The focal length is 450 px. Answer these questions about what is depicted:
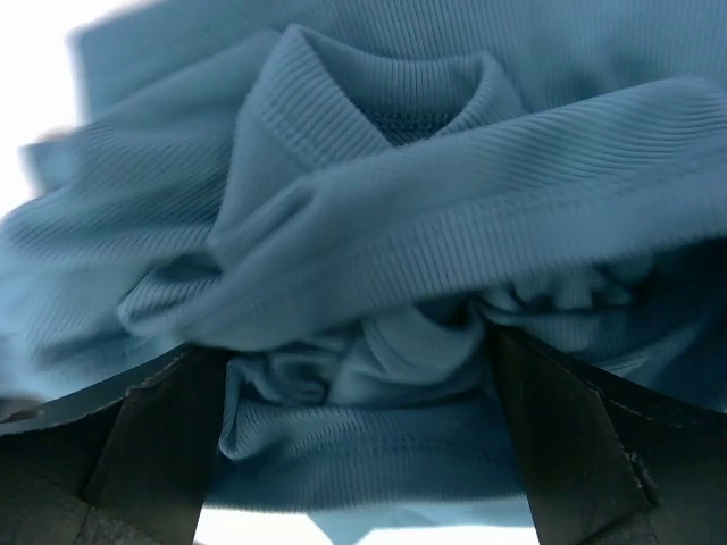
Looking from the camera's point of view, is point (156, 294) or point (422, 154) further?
point (156, 294)

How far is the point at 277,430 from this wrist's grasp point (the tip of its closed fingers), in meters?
0.04

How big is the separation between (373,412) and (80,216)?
0.09 metres

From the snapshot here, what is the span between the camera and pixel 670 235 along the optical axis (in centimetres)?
9.4

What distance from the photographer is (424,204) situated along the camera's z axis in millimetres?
96

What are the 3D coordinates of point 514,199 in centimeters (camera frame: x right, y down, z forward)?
(3.2, -1.7, 9.6)

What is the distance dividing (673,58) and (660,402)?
0.292 feet

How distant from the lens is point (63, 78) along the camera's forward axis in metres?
0.13

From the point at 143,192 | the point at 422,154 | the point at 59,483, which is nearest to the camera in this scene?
the point at 59,483

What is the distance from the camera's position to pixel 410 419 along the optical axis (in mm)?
128

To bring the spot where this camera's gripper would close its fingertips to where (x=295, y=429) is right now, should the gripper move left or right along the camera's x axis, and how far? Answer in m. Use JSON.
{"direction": "left", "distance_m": 0.019}

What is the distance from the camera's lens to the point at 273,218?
0.10 metres

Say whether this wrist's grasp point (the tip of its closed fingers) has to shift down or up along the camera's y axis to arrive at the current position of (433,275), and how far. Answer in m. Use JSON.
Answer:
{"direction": "up", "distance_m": 0.020}

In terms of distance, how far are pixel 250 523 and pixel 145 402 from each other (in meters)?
0.14

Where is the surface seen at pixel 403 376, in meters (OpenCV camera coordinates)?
(0.010, 0.026, 0.118)

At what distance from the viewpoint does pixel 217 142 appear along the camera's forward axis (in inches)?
4.59

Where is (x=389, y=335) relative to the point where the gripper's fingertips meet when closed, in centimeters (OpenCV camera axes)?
(0.7, -0.5, -3.6)

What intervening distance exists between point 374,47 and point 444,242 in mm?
60

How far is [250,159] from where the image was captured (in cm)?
10.1

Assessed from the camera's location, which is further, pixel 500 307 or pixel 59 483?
pixel 500 307

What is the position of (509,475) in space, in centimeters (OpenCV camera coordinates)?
(4.1, 5.7, 12.7)

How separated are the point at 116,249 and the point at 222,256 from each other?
31mm

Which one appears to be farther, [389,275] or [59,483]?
[389,275]

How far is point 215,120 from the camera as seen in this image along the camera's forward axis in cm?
11.9

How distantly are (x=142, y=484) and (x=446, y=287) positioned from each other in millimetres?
75

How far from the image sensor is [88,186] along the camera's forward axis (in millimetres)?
110

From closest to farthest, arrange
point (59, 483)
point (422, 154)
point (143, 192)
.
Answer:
point (59, 483)
point (422, 154)
point (143, 192)
